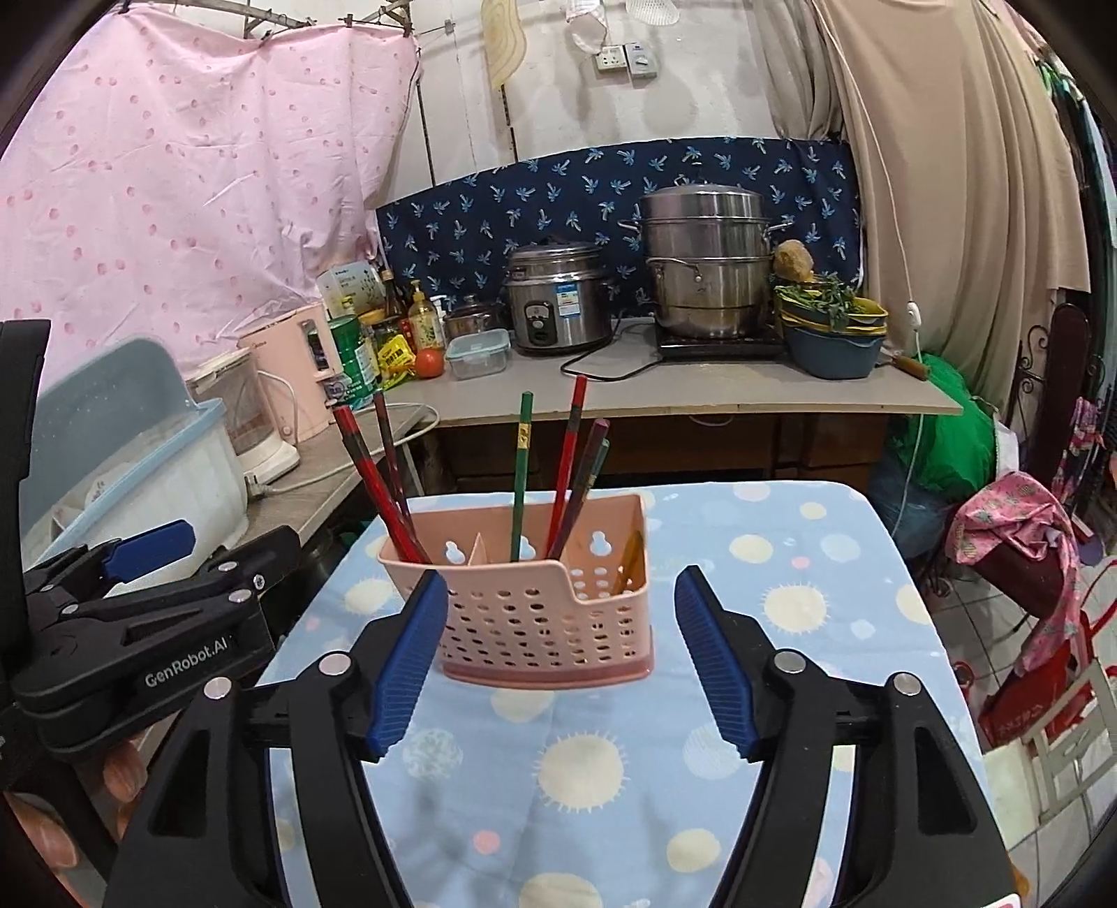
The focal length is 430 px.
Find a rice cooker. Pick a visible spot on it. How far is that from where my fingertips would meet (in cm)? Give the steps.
Where the fingertips would meet: at (565, 589), depth ≈ 12.9 cm
Rice cooker: at (556, 281), depth ≈ 90.2 cm
Forward = object depth - fingertip depth = 90.2 - 12.9 = 77.3 cm
Right of the fingertips ≈ -1.2 cm
Down from the fingertips ≈ -45.4 cm
Distance = √(forward² + right² + down²) = √(77.3² + (-1.2)² + (-45.4)²) = 89.7 cm
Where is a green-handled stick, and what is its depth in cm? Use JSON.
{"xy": [517, 502], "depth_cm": 30.4}
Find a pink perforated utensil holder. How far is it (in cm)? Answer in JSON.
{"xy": [537, 626], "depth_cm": 28.6}
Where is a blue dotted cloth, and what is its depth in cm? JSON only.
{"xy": [602, 795], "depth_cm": 23.7}
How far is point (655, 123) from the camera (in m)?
0.949
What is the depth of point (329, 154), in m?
0.813
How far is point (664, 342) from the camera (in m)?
0.865
